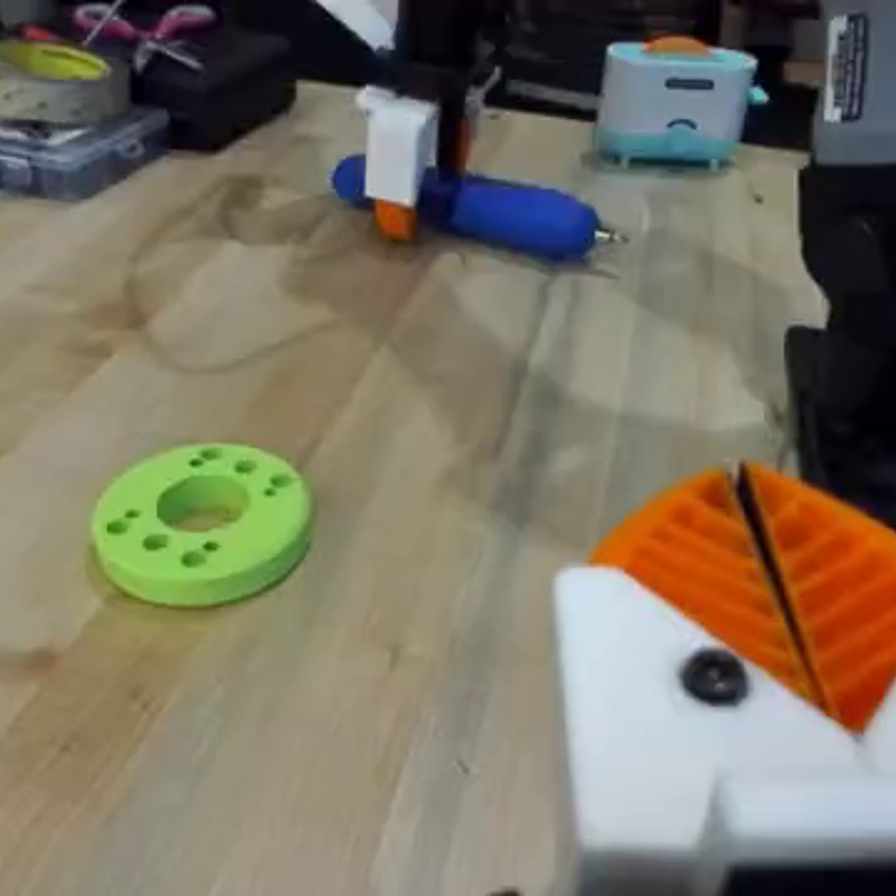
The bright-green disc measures 86mm across.
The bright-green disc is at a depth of 403mm.
